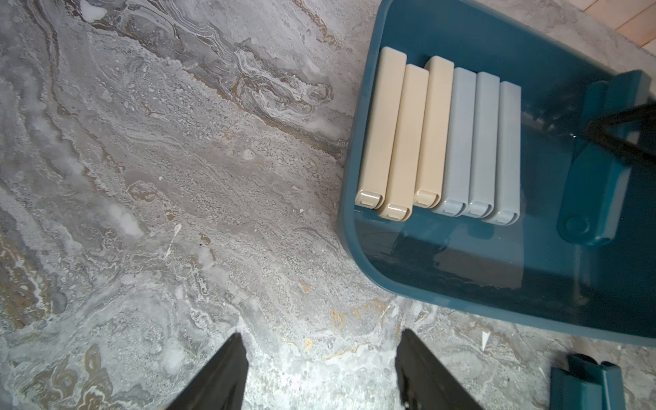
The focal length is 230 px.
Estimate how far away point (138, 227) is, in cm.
19.1
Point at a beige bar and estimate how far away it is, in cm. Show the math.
Location: (386, 98)
Edges: (368, 207), (393, 49)
Size in pixels = sqrt((393 - 368)^2 + (207 - 49)^2) = 160 px
True size ≈ 14.3 cm
Depth = focal length * true size / size in pixels = 230 * 14.3 / 160 = 20.6 cm
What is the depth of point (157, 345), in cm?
18.4
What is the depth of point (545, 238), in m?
0.270
